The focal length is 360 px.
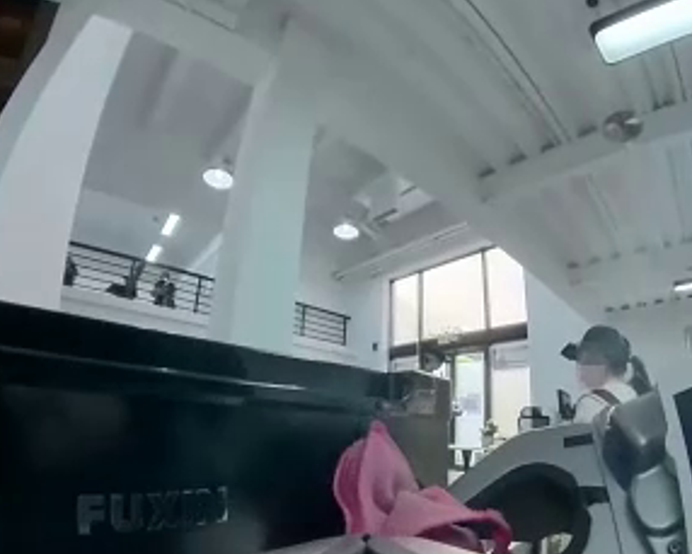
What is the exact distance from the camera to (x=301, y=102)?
1545 millimetres

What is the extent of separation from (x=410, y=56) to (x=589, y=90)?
3.255 ft

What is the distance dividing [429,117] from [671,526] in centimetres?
235.9

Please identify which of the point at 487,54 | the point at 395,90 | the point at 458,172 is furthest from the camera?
the point at 458,172

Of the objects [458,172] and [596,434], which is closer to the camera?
[596,434]

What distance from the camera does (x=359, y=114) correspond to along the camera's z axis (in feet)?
6.047

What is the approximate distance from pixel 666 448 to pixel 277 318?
113.5cm

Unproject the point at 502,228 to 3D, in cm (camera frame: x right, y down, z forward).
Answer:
(120.3, -40.6, 277.1)

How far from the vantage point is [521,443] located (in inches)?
6.75

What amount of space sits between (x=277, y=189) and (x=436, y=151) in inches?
51.66

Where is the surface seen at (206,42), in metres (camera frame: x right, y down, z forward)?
(-0.590, -1.032, 1.474)

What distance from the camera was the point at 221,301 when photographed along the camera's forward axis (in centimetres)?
122.2

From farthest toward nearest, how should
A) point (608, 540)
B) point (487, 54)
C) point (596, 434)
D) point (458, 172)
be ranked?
point (458, 172), point (487, 54), point (596, 434), point (608, 540)

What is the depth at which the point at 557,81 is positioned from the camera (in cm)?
177.2

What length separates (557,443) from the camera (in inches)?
6.22

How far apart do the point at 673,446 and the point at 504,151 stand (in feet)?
8.458

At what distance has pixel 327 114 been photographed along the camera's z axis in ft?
6.036

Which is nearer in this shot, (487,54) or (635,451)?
(635,451)

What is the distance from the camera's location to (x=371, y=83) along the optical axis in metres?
1.930

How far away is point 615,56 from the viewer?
4.011ft

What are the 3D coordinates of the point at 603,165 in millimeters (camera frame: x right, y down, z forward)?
(1557, -750, 2005)

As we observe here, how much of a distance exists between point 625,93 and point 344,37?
152.6 cm

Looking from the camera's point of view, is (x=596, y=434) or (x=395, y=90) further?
(x=395, y=90)
